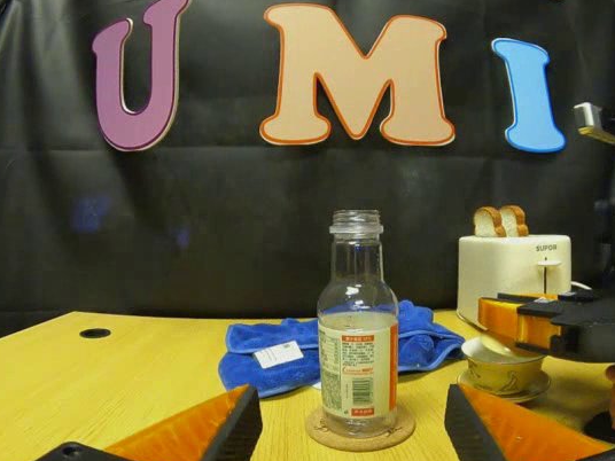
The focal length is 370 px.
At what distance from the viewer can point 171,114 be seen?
0.549m

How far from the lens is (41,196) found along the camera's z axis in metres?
0.601

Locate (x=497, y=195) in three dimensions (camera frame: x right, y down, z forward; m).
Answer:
(0.363, -0.078, 0.634)

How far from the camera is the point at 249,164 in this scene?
610mm

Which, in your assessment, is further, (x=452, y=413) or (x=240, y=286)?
(x=240, y=286)

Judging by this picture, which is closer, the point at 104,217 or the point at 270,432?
the point at 270,432

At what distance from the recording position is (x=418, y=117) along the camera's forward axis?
0.602m

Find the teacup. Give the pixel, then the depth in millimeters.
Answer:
[501, 369], 274 millimeters

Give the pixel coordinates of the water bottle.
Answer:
(356,328)

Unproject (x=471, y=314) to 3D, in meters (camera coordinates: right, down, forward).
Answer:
(0.257, 0.154, 0.528)

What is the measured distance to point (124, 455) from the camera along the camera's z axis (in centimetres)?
8.4

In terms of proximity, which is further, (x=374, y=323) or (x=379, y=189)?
(x=379, y=189)

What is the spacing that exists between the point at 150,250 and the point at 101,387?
344 millimetres

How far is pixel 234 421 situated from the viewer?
4.59 inches

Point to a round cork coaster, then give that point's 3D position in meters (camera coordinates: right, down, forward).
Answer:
(401,429), at (0.074, 0.193, 0.263)

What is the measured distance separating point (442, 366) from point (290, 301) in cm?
32.1

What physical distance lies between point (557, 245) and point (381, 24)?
53.8 cm

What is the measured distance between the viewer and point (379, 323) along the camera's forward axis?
252mm

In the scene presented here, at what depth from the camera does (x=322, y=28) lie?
57.3 centimetres

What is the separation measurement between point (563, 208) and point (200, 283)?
743mm
